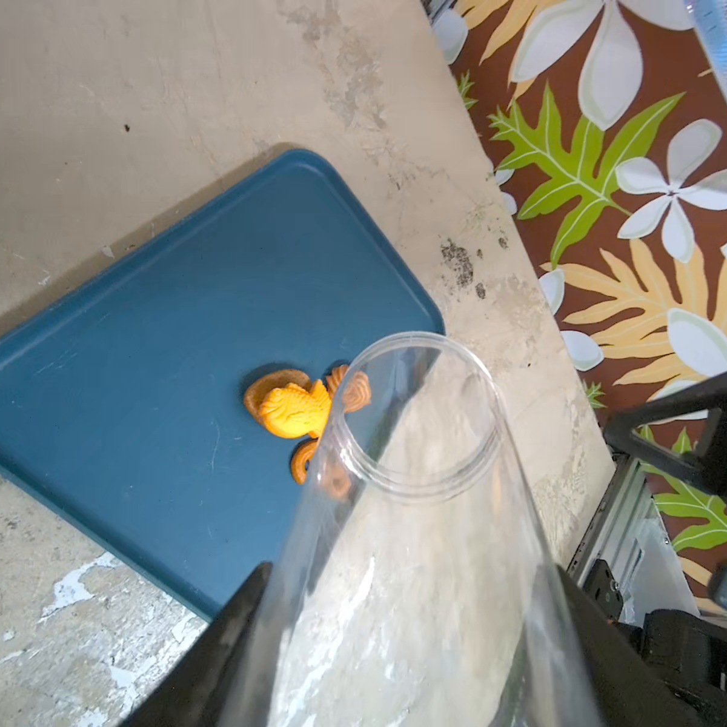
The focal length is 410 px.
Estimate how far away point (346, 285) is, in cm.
36.7
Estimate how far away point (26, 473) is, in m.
0.21
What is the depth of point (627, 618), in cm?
54.9
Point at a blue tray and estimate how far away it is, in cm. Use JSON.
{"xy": [98, 407], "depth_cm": 23.6}
